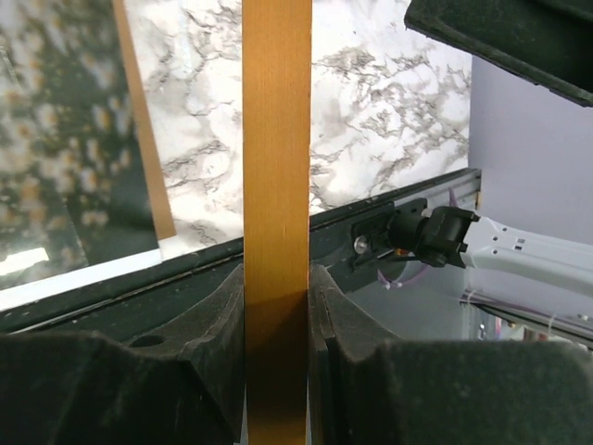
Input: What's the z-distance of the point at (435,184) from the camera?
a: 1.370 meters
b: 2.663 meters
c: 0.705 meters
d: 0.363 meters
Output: c
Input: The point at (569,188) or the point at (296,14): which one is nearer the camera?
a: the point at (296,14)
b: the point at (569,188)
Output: a
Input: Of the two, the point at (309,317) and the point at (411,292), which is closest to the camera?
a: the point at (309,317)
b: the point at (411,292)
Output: a
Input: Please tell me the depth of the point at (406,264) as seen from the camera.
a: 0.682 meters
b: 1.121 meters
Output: a
